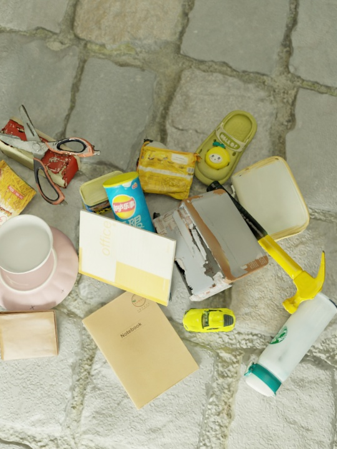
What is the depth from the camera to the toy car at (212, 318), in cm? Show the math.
Opposite edges: (182, 320), (235, 320)
True size parallel to the image plane ≈ 10.5 cm
Apparent size = 235 − 182 = 53 px
Focal length ≈ 570 px
Depth = focal length × true size / apparent size = 570 × 10.5 / 53 = 112.9 cm
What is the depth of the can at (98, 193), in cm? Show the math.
Opposite edges: (86, 209), (123, 172)
True size parallel to the image plane ≈ 10.7 cm
Apparent size = √((123 − 86)² + (209 − 172)²) = 52 px
Depth = focal length × true size / apparent size = 570 × 10.7 / 52 = 117.3 cm
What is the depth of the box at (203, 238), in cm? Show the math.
Opposite edges: (185, 199), (229, 287)
True size parallel to the image plane ≈ 18.9 cm
Apparent size = √((229 − 185)² + (287 − 199)²) = 98 px
Depth = focal length × true size / apparent size = 570 × 18.9 / 98 = 109.9 cm
